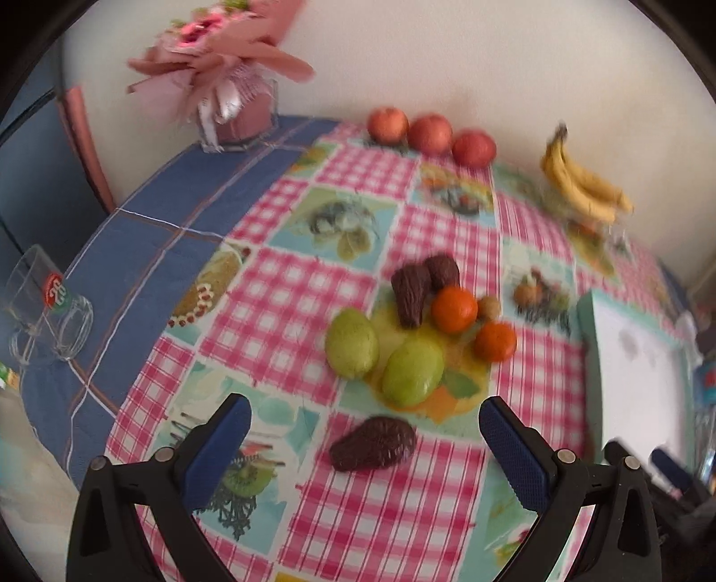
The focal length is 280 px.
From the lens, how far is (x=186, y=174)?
339 mm

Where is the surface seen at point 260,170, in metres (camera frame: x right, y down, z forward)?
(-0.149, -0.210, 0.341)

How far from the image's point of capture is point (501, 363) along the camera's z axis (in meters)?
0.218

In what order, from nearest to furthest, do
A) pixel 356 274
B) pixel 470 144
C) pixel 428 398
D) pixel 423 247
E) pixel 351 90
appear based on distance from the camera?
1. pixel 428 398
2. pixel 356 274
3. pixel 423 247
4. pixel 470 144
5. pixel 351 90

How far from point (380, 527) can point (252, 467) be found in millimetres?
97

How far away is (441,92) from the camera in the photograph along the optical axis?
365 mm

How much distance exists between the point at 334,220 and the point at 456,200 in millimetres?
165

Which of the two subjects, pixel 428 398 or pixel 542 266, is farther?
pixel 542 266

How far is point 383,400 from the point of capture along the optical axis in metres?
0.196

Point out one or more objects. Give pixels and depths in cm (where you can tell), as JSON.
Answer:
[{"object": "dark brown avocado", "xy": [374, 443], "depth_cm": 15.4}, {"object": "clear vase", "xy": [253, 125]}, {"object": "glass mug", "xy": [47, 314]}]

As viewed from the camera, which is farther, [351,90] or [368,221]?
[351,90]

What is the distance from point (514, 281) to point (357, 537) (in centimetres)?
28.4

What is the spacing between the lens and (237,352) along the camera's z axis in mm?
204

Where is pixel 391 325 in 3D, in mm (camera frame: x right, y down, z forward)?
(24, 8, 229)

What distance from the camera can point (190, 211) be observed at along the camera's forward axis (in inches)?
11.42

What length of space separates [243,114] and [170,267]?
0.284 meters

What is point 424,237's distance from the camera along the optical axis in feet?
0.946

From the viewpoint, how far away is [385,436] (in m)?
0.155
